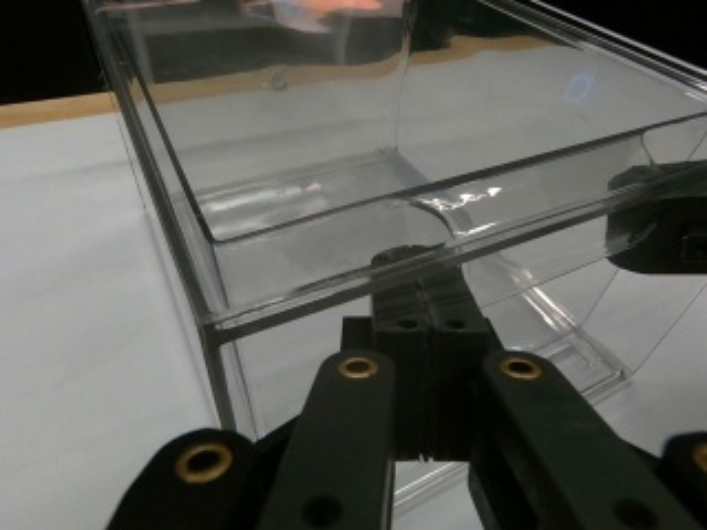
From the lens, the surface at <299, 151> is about 29.7 cm away.
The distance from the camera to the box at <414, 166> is 29.5 cm.
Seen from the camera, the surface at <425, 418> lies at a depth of 7.5 cm.
